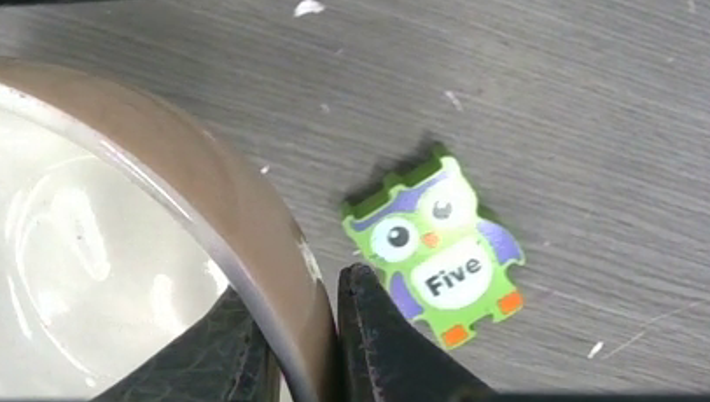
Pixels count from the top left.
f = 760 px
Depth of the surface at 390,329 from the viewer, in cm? Approx. 10.5 centimetres.
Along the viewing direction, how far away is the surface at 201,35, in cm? Approx. 27.4 centimetres.
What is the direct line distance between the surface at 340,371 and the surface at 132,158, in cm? Approx. 4.4 centimetres.
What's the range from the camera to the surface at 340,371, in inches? Approx. 4.4 inches.
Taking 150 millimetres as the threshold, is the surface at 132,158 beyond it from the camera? Nope.
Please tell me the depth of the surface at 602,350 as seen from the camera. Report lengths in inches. Approx. 12.8 inches.
